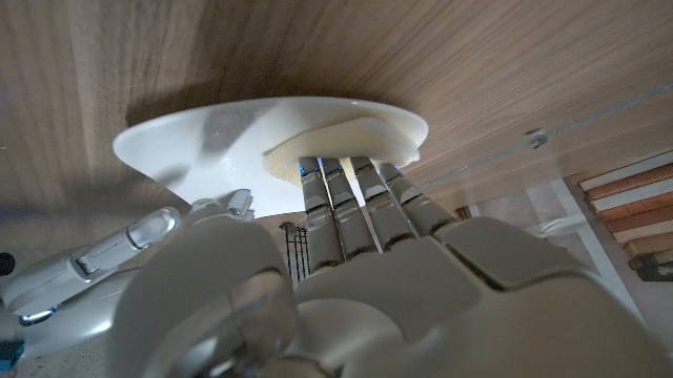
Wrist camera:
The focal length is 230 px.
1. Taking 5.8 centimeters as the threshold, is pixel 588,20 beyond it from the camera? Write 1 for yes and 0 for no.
1
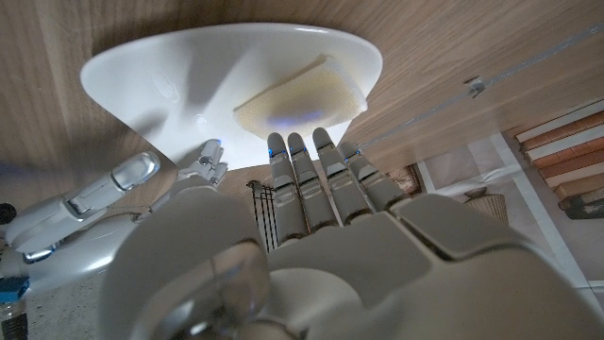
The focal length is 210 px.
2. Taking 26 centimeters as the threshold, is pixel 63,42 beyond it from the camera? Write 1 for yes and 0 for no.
0
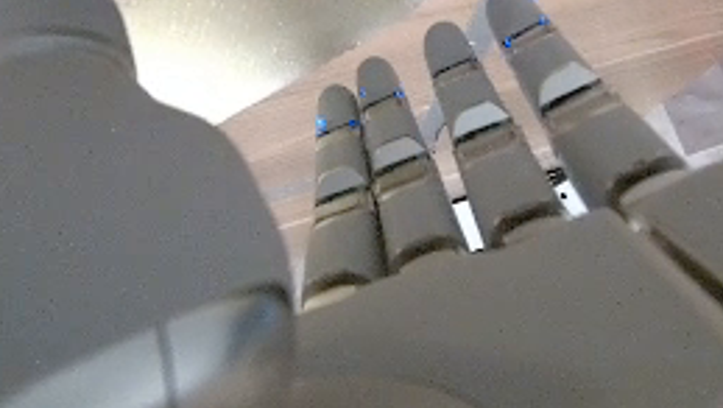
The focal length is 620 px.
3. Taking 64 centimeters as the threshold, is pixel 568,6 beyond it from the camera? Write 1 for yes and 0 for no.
0
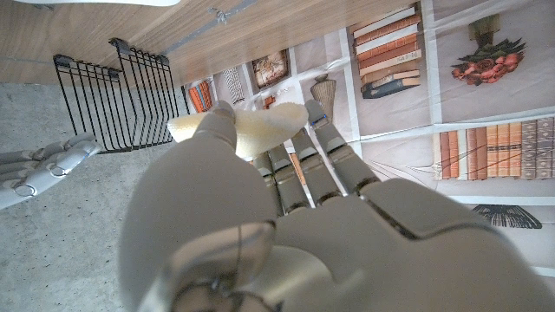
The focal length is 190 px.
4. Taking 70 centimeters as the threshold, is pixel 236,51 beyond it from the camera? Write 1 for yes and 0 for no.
0
